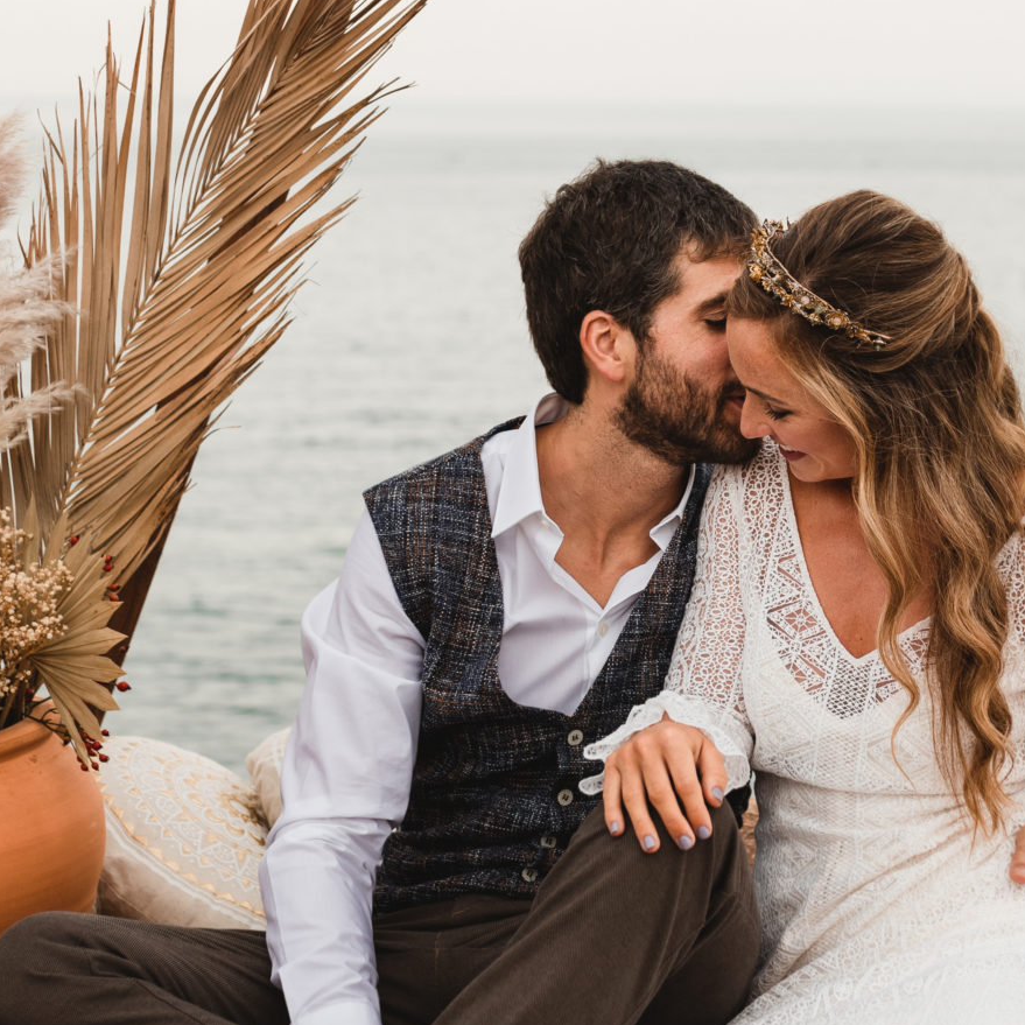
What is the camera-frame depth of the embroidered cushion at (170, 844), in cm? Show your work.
Edges: (172, 745), (172, 926)
Actual size across the line of sight ≈ 27.5 cm
Size in the image = 926 - 745 = 181 px
Focal length ≈ 2110 px
Distance from the camera = focal length · actual size / size in the image = 2110 · 27.5 / 181 = 320.6 cm
